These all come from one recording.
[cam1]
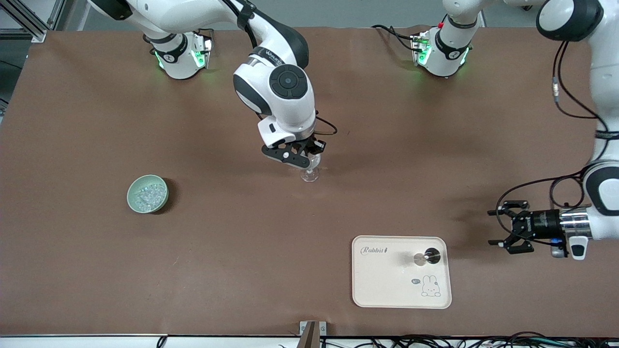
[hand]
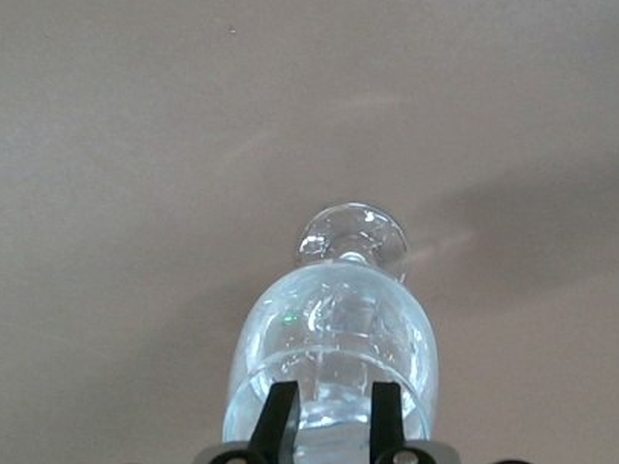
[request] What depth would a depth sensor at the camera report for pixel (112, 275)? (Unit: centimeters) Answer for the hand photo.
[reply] 39.7 cm
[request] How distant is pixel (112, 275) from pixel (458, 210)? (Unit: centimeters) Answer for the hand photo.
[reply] 22.5 cm
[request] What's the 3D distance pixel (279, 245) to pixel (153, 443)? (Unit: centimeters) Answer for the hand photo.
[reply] 16.8 cm
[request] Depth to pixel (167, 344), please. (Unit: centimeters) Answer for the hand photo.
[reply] 40.4 cm
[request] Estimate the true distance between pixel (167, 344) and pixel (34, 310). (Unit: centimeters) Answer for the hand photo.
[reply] 8.9 cm
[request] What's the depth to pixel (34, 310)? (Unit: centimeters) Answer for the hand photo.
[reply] 40.9 cm
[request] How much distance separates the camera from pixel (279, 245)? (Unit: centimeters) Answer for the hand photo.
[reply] 37.8 cm
